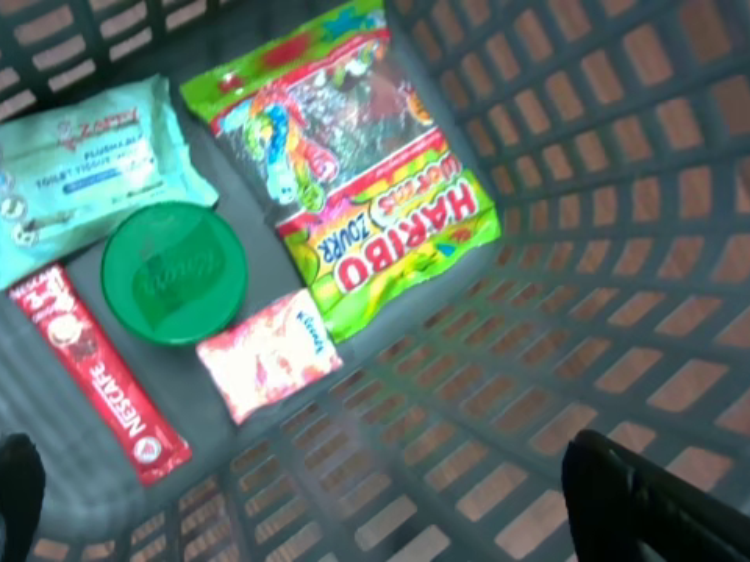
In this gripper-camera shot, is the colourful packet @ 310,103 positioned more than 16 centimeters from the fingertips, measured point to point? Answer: yes
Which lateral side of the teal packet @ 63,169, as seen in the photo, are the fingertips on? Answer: right
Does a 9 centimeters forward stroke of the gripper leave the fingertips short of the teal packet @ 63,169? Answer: yes
